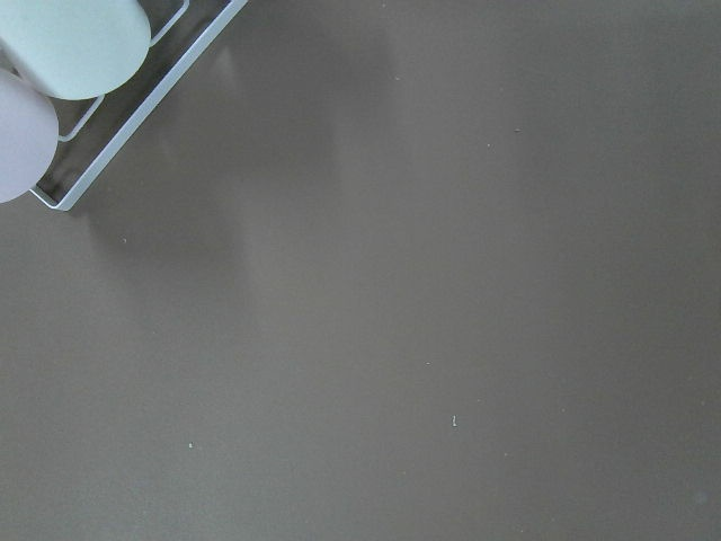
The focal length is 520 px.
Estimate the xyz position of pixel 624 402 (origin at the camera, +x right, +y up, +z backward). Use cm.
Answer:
(18.2, -8.9, -36.1)

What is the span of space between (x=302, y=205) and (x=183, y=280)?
0.10m

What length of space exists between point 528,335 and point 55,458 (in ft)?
1.13

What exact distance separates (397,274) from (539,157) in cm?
12.7

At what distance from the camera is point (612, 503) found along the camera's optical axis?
1.187 ft

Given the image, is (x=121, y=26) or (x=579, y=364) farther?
(x=579, y=364)

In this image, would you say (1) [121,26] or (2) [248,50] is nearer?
(1) [121,26]

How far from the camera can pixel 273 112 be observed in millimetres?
364

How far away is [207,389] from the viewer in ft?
1.20

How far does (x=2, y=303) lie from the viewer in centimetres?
36.9

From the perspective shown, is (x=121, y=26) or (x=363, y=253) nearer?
(x=121, y=26)

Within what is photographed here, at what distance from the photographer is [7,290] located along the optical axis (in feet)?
1.21

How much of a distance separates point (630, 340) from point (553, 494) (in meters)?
0.12

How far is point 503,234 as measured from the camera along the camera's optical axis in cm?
36.2

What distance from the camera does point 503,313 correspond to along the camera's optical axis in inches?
14.26

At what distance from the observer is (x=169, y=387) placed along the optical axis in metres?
0.37

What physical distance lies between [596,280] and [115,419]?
0.35 meters

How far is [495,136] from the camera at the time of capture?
0.36 meters

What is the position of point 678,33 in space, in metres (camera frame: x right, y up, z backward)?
(0.218, 0.165, -0.358)

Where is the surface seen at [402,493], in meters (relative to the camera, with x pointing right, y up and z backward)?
(0.029, -0.153, -0.364)

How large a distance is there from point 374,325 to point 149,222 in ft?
0.57
